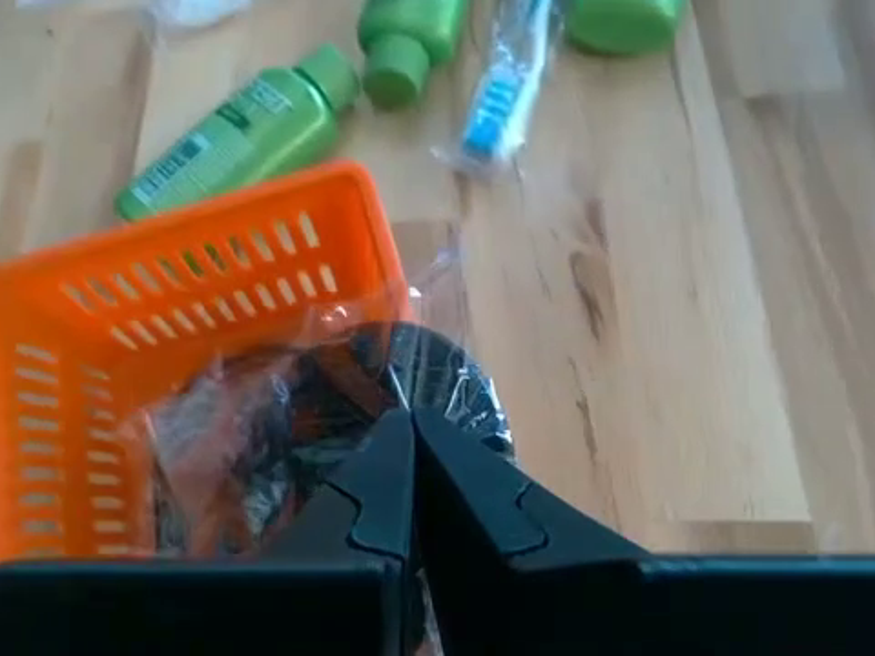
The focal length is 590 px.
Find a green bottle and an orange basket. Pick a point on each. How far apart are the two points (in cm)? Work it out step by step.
Green bottle: at (267, 133), depth ≈ 20.3 cm
Orange basket: at (104, 316), depth ≈ 16.9 cm
Offset in the image plane ≈ 7.6 cm
Depth offset = 20.3 - 16.9 = 3.4 cm
Distance = √(offset in the image plane² + depth offset²) = √(7.6² + 3.4²) = 8.3 cm
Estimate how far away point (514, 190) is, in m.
0.208
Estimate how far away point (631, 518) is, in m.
0.168
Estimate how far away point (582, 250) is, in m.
0.197
